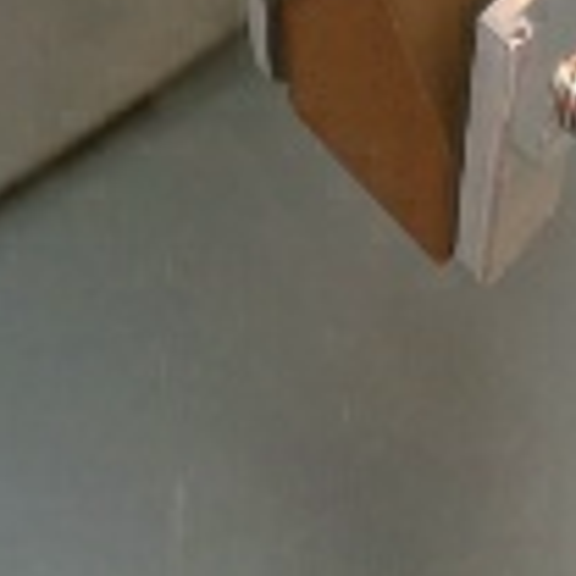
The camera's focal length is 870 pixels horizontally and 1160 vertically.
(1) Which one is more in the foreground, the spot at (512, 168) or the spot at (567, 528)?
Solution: The spot at (512, 168)
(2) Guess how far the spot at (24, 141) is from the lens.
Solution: 9.9 in
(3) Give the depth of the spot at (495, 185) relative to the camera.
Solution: 4.6 in
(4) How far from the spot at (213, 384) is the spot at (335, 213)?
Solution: 2.2 in
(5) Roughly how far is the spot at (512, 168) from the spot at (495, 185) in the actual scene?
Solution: 0.1 in
